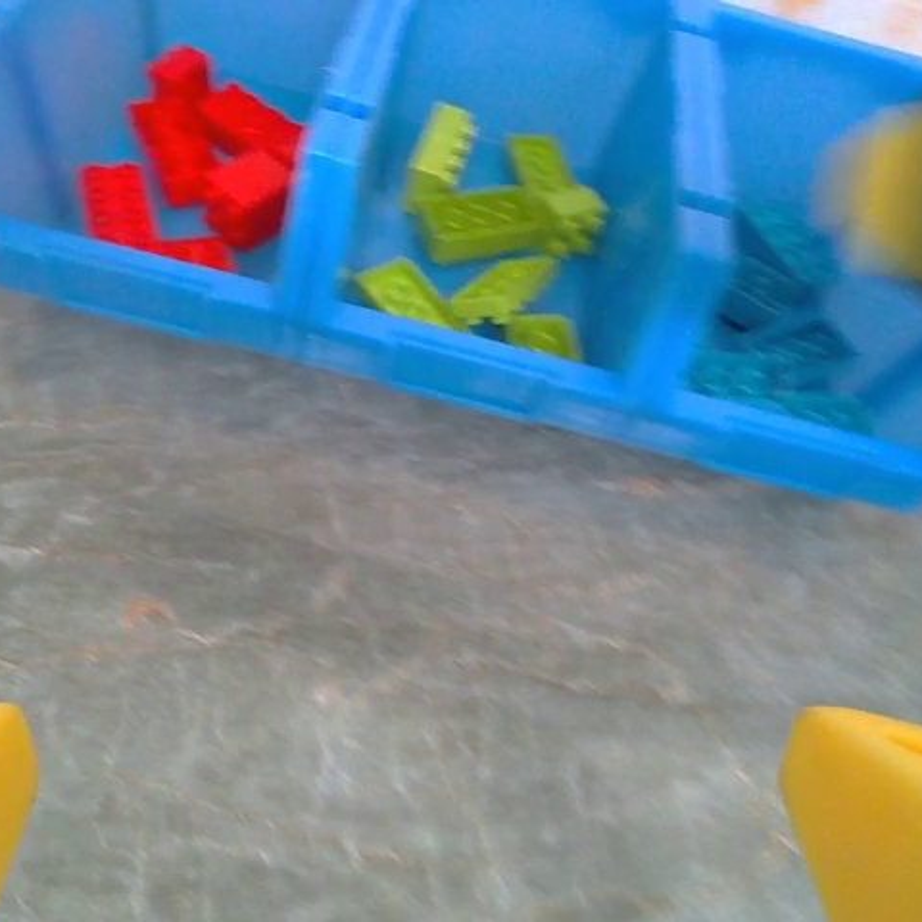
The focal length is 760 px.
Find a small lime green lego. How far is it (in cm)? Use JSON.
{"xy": [442, 148], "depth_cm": 42.2}
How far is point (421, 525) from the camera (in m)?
0.345
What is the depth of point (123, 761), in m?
0.277
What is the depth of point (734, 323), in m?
0.437
